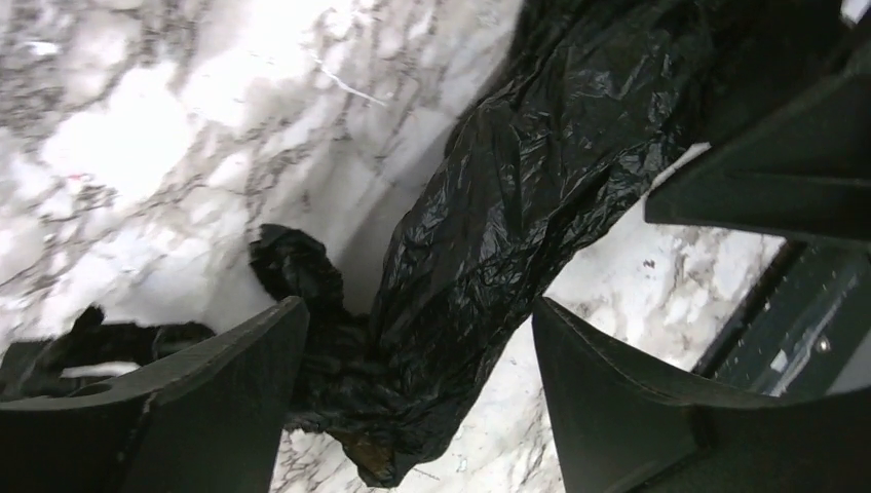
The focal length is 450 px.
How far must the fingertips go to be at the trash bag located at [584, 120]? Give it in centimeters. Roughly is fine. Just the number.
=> 10
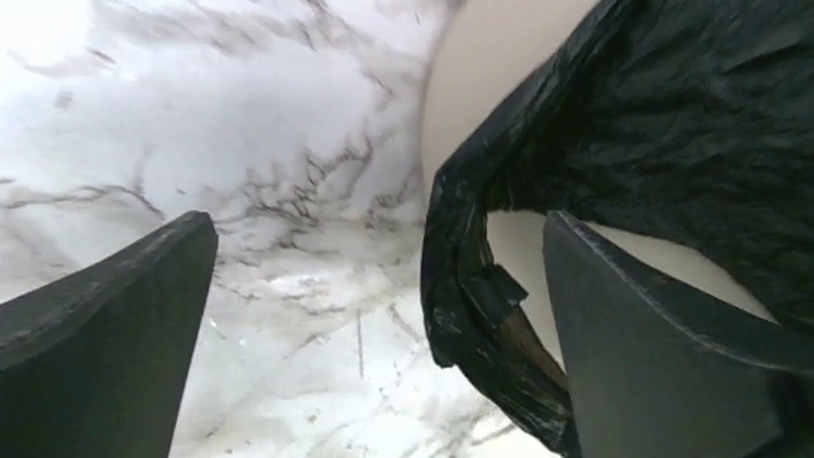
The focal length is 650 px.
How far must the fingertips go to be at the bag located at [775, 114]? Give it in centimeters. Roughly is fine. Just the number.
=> 9
